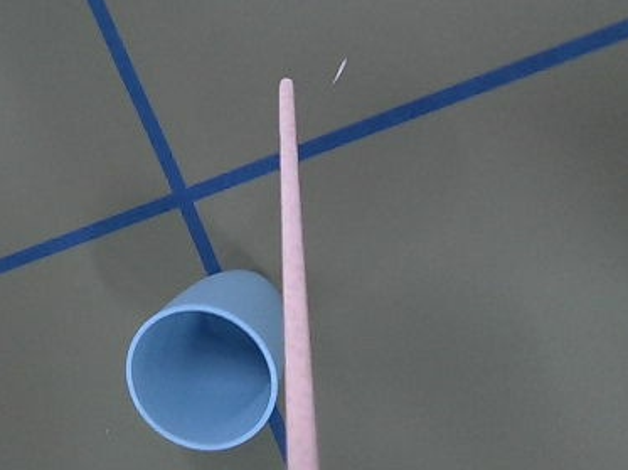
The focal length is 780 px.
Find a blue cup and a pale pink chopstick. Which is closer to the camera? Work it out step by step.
Blue cup: pixel (204, 357), depth ≈ 47.7 cm
Pale pink chopstick: pixel (302, 467), depth ≈ 15.1 cm
Depths: 15.1 < 47.7
Closer: pale pink chopstick
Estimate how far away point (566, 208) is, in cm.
43.8
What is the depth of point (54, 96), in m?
0.493
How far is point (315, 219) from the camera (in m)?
0.472
